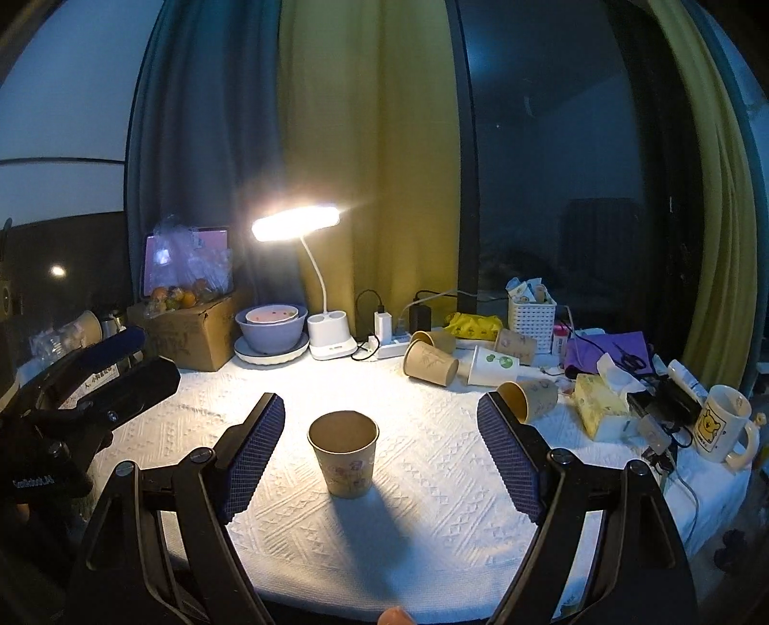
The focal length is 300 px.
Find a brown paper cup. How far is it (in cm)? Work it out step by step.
Location: (426, 363)
Edge pixels: (404, 354), (456, 372)
Size in pixels = sqrt((456 - 404)**2 + (372 - 354)**2) = 55 px
Actual size ~ 9.5 cm
Depth = focal length * actual size / size in pixels = 300 * 9.5 / 55 = 51.8 cm
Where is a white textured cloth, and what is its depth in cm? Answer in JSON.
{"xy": [436, 541], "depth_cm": 21.7}
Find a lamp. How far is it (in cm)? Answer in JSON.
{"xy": [329, 328], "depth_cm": 64.4}
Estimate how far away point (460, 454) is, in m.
0.336
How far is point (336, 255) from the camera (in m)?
0.614
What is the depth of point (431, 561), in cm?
19.5
